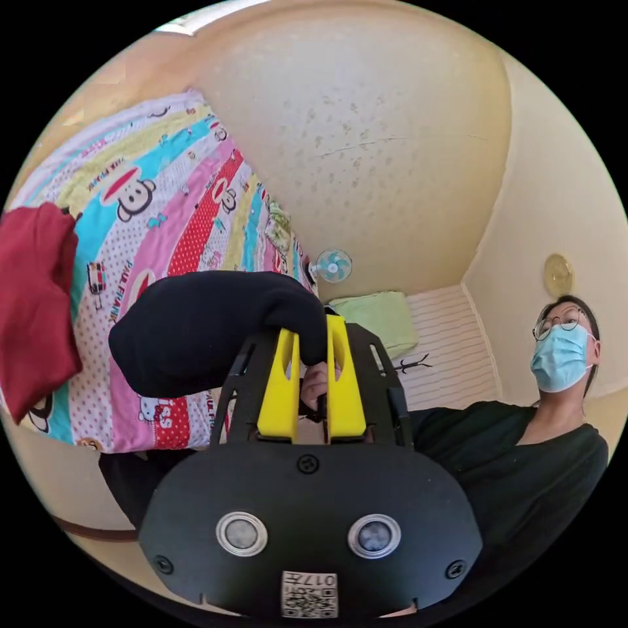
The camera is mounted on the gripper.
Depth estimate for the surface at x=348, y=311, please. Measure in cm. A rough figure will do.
Maybe 273 cm.
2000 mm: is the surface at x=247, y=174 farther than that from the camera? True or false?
False.
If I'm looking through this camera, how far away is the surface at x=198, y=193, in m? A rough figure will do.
Somewhere near 0.57 m.
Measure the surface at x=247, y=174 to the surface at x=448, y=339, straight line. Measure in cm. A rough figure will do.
~324 cm
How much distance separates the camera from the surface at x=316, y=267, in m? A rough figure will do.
It's about 1.81 m away.
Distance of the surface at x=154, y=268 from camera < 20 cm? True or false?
False.
